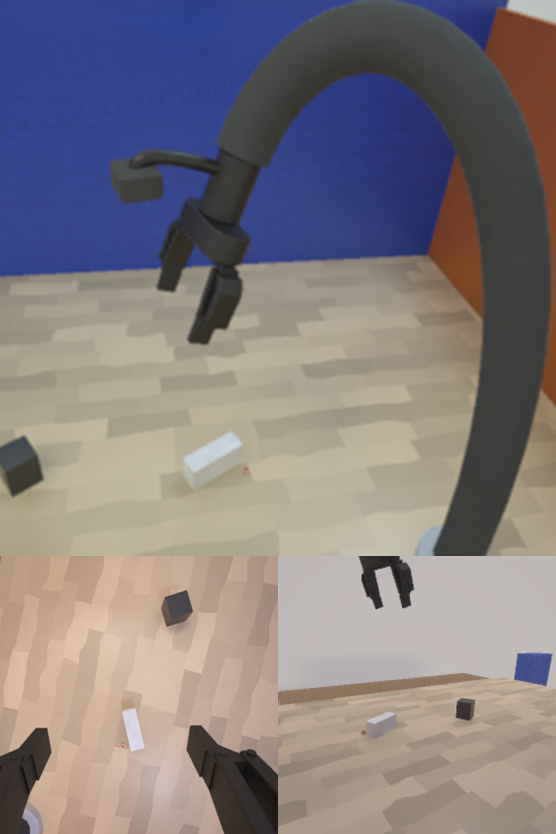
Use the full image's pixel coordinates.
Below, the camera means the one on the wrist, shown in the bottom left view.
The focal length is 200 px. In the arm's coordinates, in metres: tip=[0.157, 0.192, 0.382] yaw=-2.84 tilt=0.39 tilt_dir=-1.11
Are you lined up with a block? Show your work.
Block: pixel (133, 729)
Spot straight below the gripper: (127, 705)
Gap right in the picture: about 0.011 m
Gap up in the picture: about -0.045 m
Picture right, in the arm's axes = (cos(yaw), sin(yaw)) = (cos(-2.84), sin(-2.84)) = (-0.955, -0.297)
Picture up, in the arm's axes = (-sin(yaw), cos(yaw)) = (0.297, -0.955)
Move = gap right * picture right + gap up * picture up = 0.011 * (-0.955, -0.297) + (-0.045) * (0.297, -0.955) = (-0.024, 0.040) m
New position = tip + move = (0.157, 0.192) + (-0.024, 0.040) = (0.133, 0.232) m
Distance to move = sqrt((-0.024)^2 + 0.040^2) = 0.047 m
Lined up (within 0.02 m)? 0.047 >= 0.02, so no
